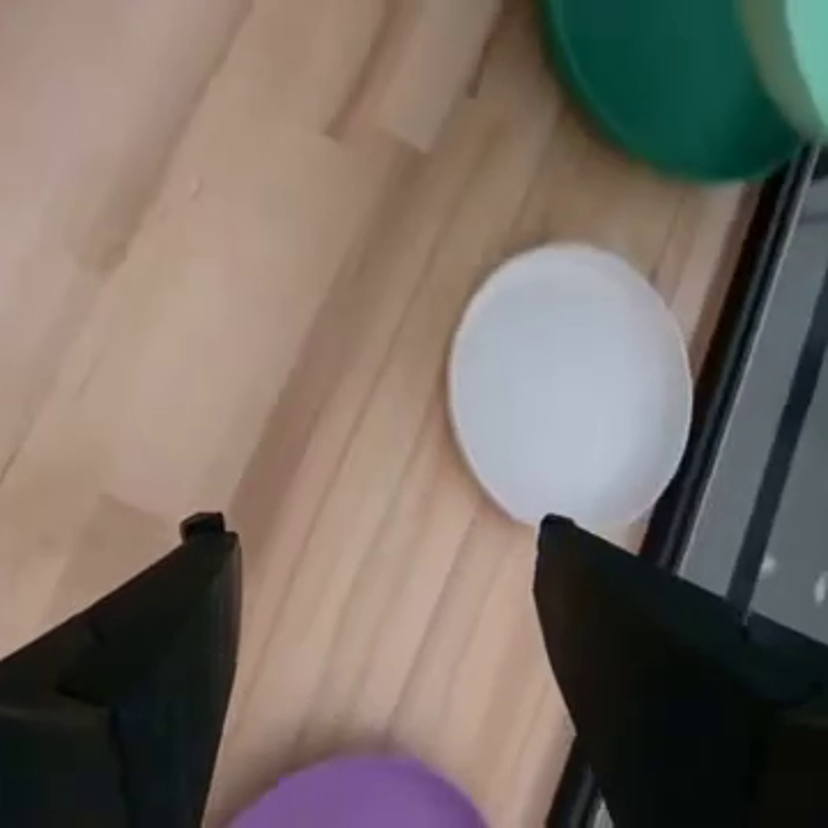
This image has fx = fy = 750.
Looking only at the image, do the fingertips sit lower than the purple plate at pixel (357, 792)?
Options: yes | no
no

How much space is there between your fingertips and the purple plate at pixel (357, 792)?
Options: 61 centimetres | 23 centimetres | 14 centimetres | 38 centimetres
38 centimetres

